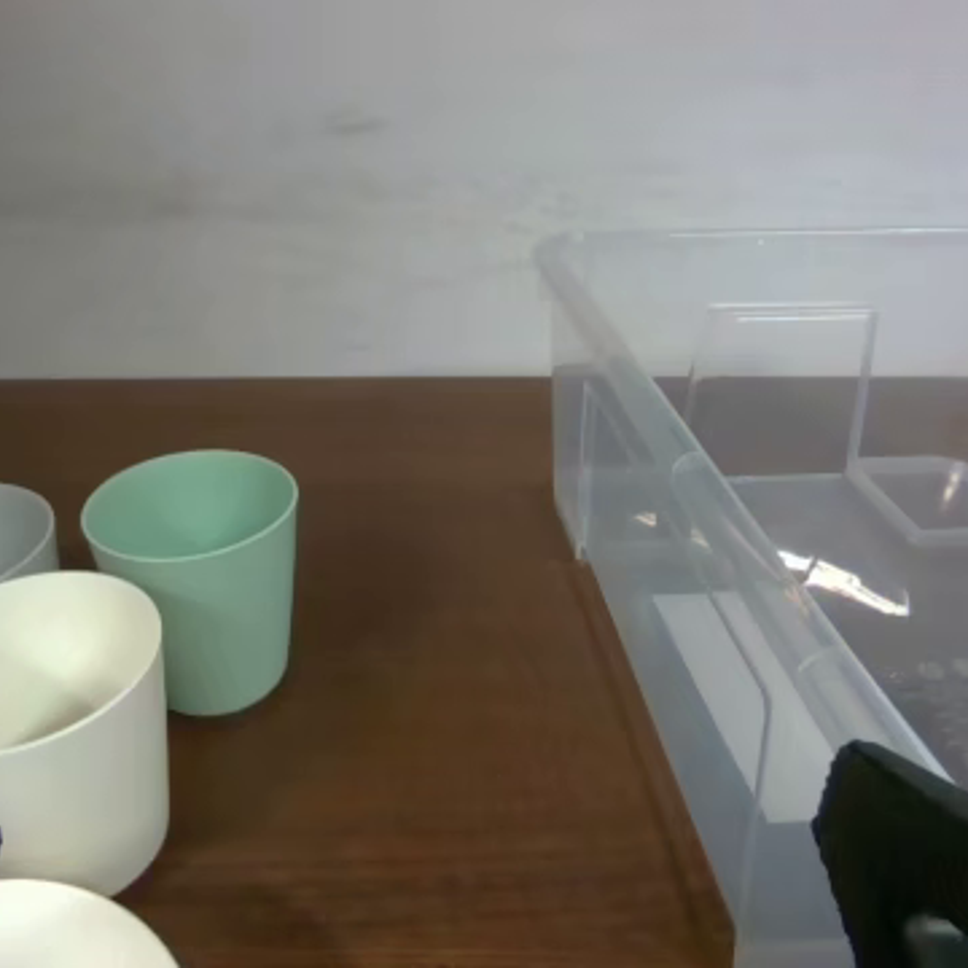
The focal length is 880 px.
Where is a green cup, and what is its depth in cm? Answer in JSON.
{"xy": [192, 512], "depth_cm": 35.4}
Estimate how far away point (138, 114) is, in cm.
54.4
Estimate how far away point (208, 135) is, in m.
0.550
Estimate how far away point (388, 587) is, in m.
0.410
